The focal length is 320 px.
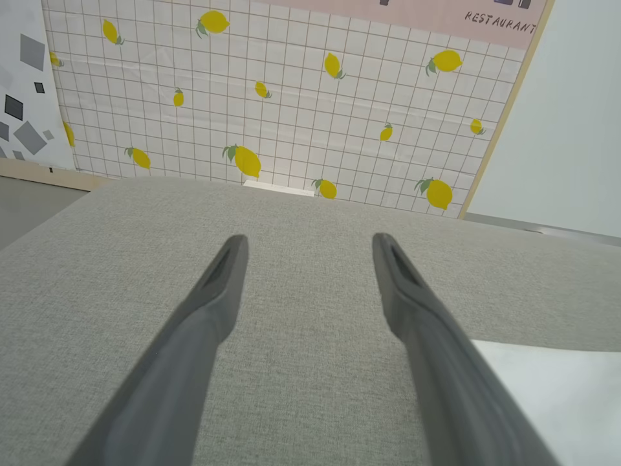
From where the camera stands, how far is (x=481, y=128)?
0.841m

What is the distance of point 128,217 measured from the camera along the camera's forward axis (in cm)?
34.6

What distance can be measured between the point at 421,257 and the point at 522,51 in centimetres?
73.2

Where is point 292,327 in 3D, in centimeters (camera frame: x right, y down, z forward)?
(-1.3, 7.2, 24.2)

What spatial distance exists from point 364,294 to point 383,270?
0.635ft

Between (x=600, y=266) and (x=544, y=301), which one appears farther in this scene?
(x=600, y=266)

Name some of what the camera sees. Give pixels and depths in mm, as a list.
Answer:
- lemon-print grid panel (285, 97): 827 mm
- plain white wall (615, 116): 933 mm

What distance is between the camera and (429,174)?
917 mm

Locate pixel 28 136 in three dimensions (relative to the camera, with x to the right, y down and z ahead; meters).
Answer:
(-0.903, -0.307, 0.932)

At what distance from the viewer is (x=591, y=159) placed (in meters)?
1.010

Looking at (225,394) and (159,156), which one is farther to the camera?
(159,156)

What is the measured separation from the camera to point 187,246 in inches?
12.14

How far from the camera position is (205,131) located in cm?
89.0

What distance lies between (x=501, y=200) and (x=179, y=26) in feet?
3.715

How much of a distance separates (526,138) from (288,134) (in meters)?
0.748

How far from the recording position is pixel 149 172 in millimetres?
973

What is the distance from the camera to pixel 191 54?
0.781m

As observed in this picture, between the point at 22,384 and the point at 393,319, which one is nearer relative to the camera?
the point at 393,319
